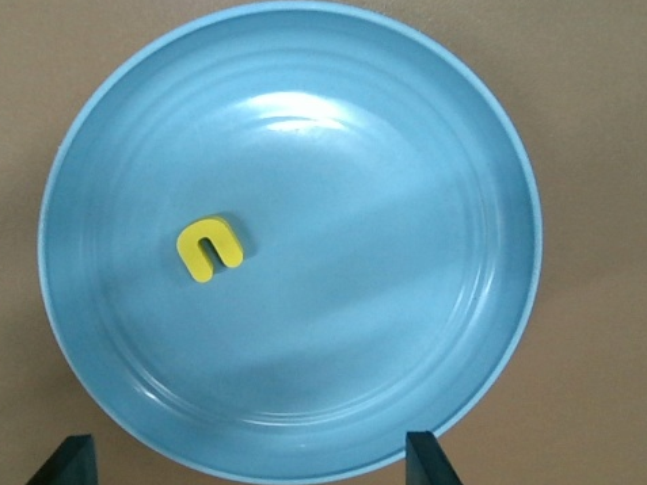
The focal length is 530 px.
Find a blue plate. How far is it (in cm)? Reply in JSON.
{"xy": [362, 165], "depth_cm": 21.8}
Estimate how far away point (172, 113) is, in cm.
20.4
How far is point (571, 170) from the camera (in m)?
0.227
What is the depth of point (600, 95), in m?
0.219
